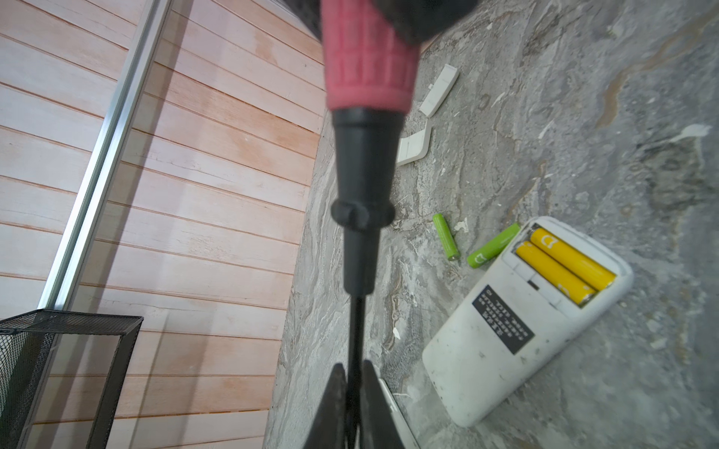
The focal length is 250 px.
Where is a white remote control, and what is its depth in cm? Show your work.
Position in the image: (506, 350)
Endpoints: (432, 381), (595, 240)
Apparent span = √((595 − 432)² + (381 − 240)²) = 216 px
Real span ≈ 13.2 cm
Depth = focal length × real span / apparent span = 250 × 13.2 / 216 = 15.3 cm
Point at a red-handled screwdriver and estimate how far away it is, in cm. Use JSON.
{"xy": [366, 70], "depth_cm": 4.7}
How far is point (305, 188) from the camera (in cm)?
63.9
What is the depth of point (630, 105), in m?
0.14
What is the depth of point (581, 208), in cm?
14.7
